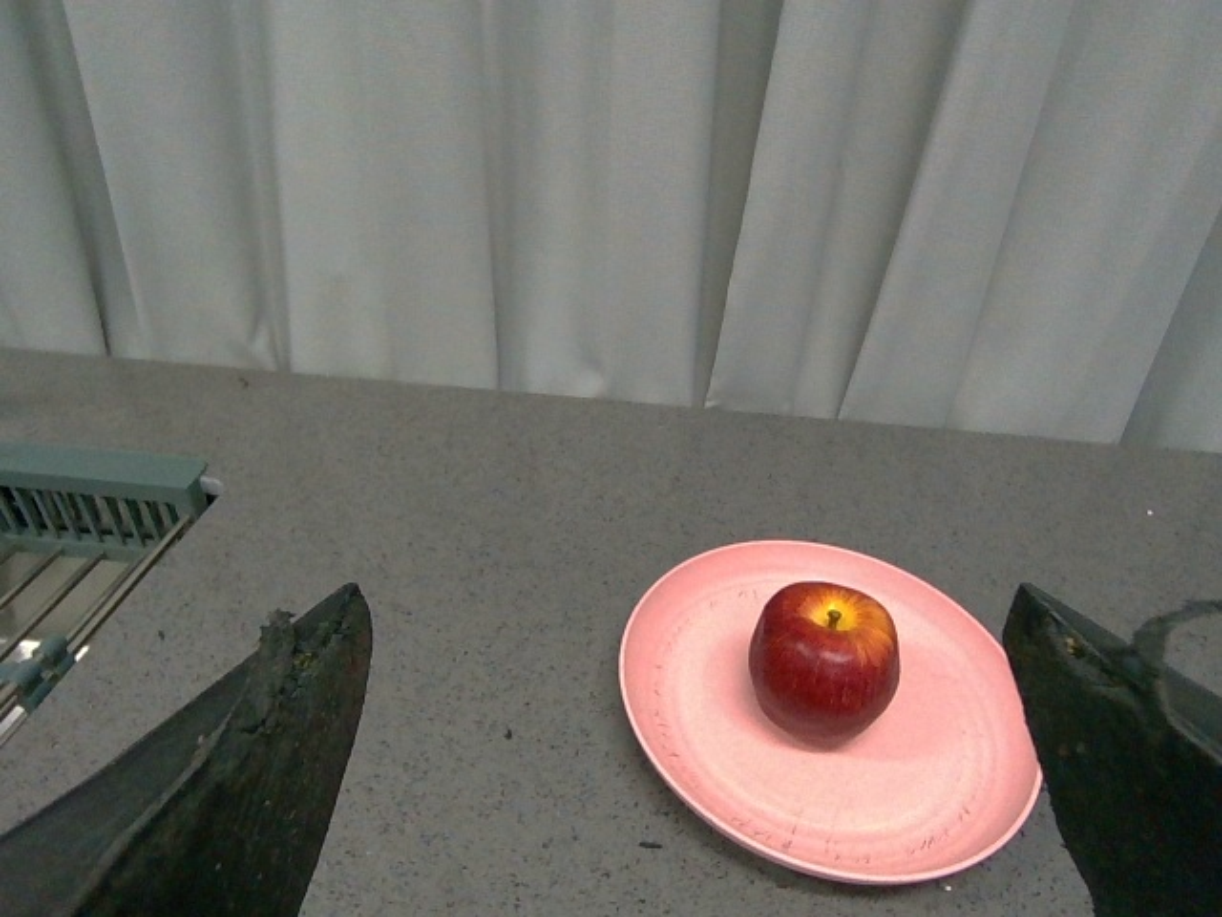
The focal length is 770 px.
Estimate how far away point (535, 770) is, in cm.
39.2
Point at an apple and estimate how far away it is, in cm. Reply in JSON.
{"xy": [821, 661], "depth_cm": 36.9}
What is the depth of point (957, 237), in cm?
61.6
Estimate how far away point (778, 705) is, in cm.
38.4
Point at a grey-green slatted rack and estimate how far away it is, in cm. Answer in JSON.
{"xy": [96, 501], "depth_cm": 61.2}
